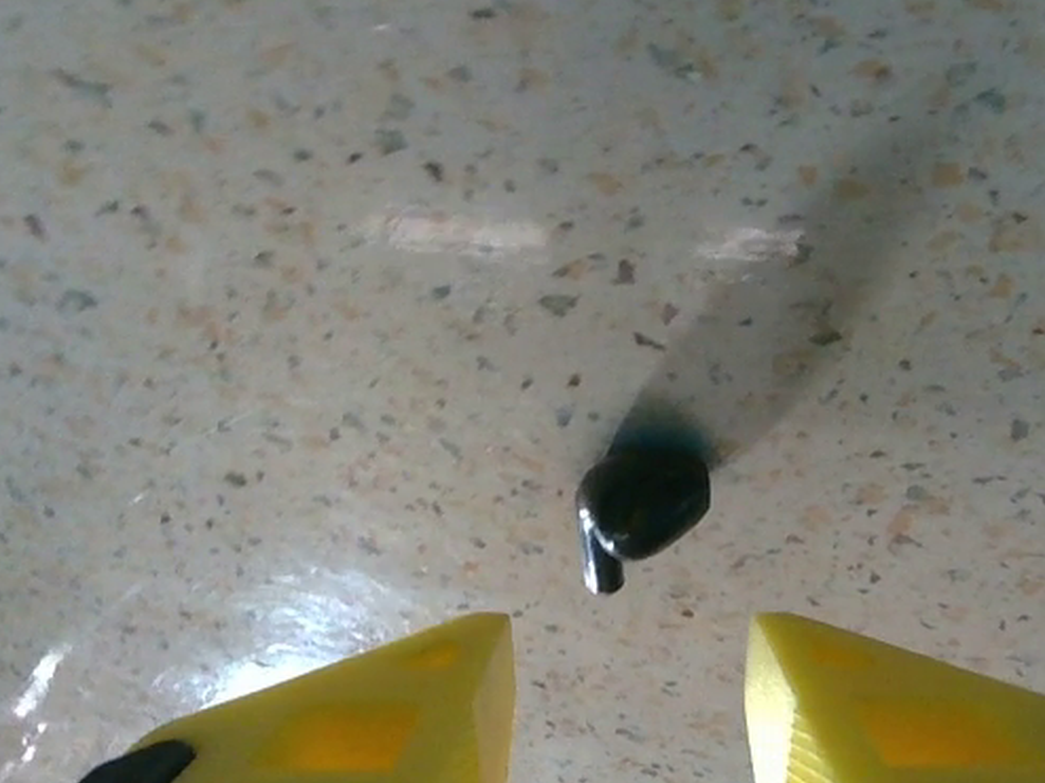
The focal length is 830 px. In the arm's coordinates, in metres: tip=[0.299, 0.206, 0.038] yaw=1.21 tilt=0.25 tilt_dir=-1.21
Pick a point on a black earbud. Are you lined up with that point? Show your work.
Black earbud: pixel (642, 496)
Where the gripper would land: (653, 536)
Error right in the picture ≈ -0.003 m
Error up in the picture ≈ 0.004 m
Picture right, in the arm's axes = (cos(yaw), sin(yaw)) = (cos(1.21), sin(1.21)) = (0.353, 0.936)
Picture up, in the arm's axes = (-sin(yaw), cos(yaw)) = (-0.936, 0.353)
Move = error right × picture right + error up × picture up = -0.003 × (0.353, 0.936) + 0.004 × (-0.936, 0.353) = (-0.005, -0.001) m
New position = tip + move = (0.299, 0.206) + (-0.005, -0.001) = (0.294, 0.205) m
Length of the move = √((-0.005)² + (-0.001)²) = 0.005 m
Lined up (within 0.02 m)? 0.005 < 0.02, so yes
